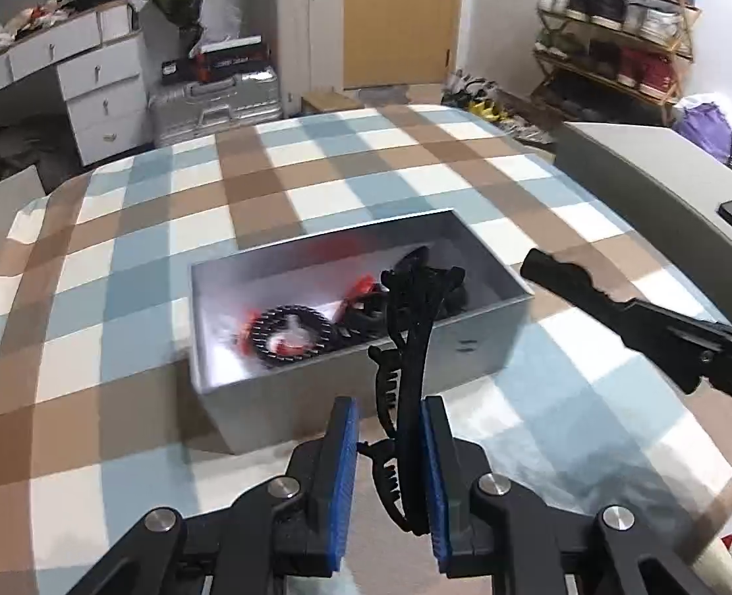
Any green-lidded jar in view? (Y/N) N
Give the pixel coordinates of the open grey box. column 322, row 394
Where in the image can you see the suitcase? column 217, row 97
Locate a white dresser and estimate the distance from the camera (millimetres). column 91, row 78, 1113 millimeters
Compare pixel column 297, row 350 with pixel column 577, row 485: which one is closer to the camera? Pixel column 577, row 485 is nearer the lens.
